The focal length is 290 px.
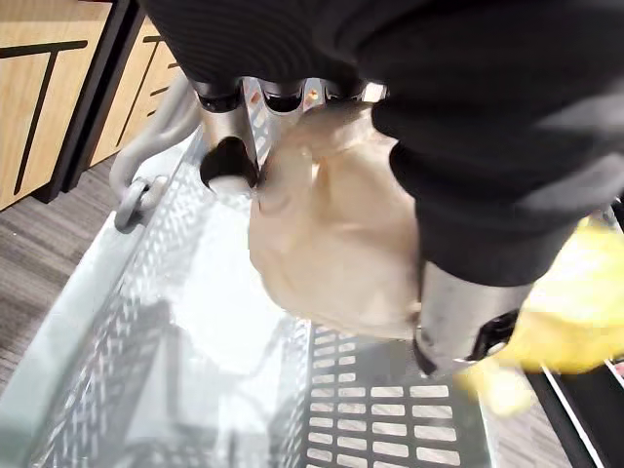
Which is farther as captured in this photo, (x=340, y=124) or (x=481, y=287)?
(x=340, y=124)

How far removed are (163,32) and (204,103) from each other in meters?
0.029

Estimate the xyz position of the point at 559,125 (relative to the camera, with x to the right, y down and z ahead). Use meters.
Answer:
(0.036, -0.018, 0.045)

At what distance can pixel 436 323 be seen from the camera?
0.086 metres

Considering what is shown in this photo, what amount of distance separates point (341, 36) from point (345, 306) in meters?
0.075

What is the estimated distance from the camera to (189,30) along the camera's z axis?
0.244 ft

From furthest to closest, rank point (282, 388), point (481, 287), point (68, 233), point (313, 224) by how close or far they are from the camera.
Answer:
point (68, 233) > point (282, 388) > point (313, 224) > point (481, 287)

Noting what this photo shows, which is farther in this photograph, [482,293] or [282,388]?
[282,388]

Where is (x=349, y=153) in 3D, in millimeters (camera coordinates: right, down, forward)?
(9, -29, 94)

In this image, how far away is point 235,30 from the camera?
0.233 feet

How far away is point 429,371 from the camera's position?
99 mm

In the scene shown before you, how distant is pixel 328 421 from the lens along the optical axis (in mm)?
315

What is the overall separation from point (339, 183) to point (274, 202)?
0.084ft

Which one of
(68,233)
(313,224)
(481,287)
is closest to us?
(481,287)

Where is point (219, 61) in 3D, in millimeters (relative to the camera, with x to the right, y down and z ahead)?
(-29, -52, 84)

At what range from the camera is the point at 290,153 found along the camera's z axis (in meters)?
0.102

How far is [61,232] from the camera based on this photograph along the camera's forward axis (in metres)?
0.778

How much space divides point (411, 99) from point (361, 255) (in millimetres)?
47

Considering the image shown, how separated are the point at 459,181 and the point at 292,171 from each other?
58mm

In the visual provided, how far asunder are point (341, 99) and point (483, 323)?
90 millimetres

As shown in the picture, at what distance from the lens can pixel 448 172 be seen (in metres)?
0.058

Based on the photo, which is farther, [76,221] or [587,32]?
[76,221]

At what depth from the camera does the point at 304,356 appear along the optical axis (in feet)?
1.212
